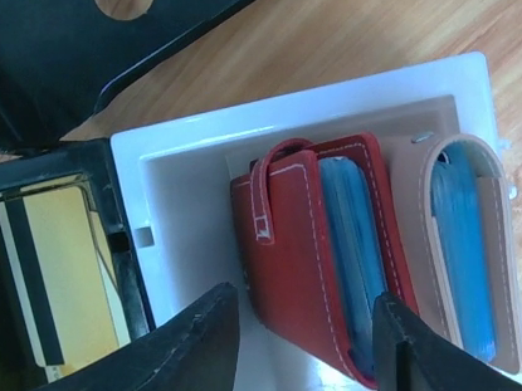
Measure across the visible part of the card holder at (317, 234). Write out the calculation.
Actual span: about 7.5 cm
Opposite edges: (296, 138), (350, 376)
Span in pixels = sqrt((350 - 296)^2 + (376 - 138)^2) = 244 px
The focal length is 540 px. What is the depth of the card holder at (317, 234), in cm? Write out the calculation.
Distance = focal length * actual span / span in pixels = 540 * 7.5 / 244 = 16.6 cm
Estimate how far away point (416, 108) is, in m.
0.161
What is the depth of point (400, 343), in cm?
9.9
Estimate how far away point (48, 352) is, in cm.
27.1
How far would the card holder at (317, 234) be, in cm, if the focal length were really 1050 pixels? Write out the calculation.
Distance = focal length * actual span / span in pixels = 1050 * 7.5 / 244 = 32.3 cm
